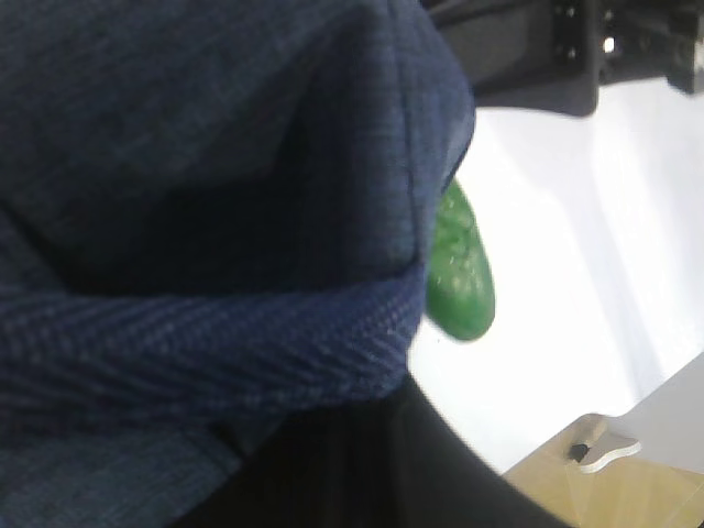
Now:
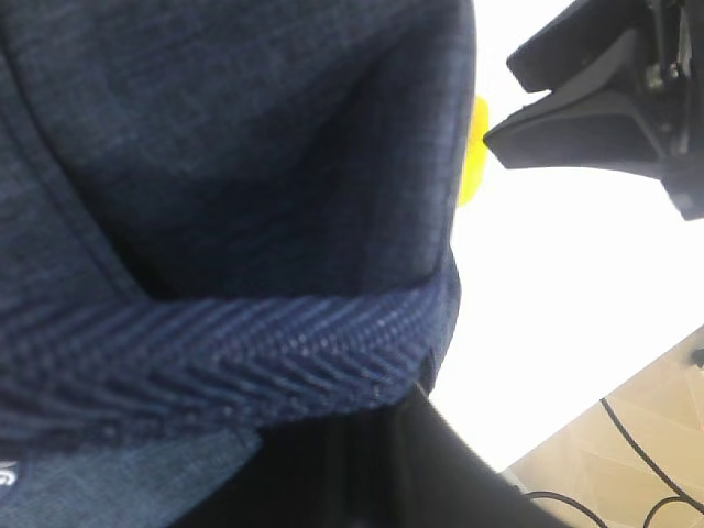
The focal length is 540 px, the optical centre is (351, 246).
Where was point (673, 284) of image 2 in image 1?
[539, 383]
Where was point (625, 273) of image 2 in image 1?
[495, 370]
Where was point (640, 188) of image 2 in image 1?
[512, 290]
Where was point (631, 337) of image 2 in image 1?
[499, 433]
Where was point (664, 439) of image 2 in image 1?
out of view
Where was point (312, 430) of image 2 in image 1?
on the gripper
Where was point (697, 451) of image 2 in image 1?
out of view
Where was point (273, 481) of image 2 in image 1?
on the gripper
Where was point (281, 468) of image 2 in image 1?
on the gripper
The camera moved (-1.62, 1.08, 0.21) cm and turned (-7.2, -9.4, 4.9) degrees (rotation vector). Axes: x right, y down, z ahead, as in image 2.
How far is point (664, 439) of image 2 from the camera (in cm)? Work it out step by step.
In image 1: out of view, so can't triangulate
Estimated depth ≈ 142.8 cm
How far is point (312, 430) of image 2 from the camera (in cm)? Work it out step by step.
In image 1: it moves with the camera, so can't triangulate
Estimated depth ≈ 8.4 cm
